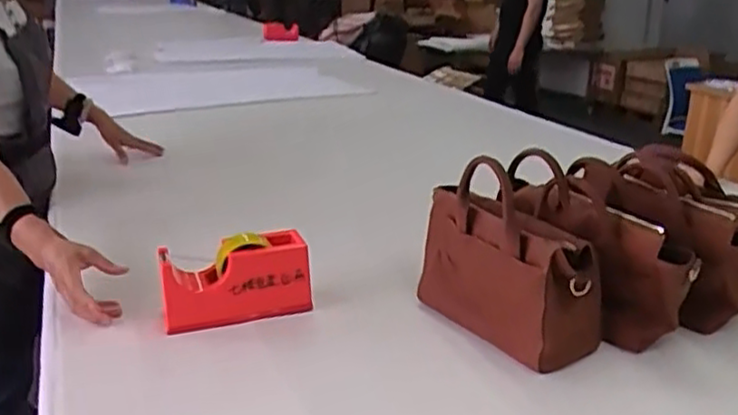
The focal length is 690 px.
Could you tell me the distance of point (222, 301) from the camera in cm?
98.4

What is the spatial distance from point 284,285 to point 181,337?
15.8 centimetres

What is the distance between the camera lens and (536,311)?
888 millimetres

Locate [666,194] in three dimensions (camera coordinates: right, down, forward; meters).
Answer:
(0.415, -0.018, 0.966)

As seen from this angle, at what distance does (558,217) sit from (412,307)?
26.6cm

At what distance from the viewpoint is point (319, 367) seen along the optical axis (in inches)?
40.29

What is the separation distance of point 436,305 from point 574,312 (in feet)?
0.824

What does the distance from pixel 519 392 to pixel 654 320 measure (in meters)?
0.200

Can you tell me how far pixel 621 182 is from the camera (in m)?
0.989

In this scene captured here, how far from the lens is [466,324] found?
1.025 meters

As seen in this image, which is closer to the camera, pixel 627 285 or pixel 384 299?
pixel 627 285

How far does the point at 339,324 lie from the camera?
1.038 meters

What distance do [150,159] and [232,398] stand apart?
0.942 metres

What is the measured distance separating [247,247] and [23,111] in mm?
668

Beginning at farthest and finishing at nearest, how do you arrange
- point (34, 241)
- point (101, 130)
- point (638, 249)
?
point (101, 130) > point (34, 241) > point (638, 249)

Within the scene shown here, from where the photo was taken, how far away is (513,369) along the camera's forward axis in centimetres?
94.0

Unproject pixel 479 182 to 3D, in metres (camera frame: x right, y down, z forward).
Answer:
(0.160, -0.036, 1.007)

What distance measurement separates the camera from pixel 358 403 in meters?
1.033

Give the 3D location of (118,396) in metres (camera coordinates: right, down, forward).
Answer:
(-0.365, 0.276, 1.012)

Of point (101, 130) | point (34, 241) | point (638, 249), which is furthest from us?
point (101, 130)

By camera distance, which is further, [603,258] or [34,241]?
[34,241]

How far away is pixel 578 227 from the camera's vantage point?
3.077 feet

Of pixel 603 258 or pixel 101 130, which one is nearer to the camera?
pixel 603 258
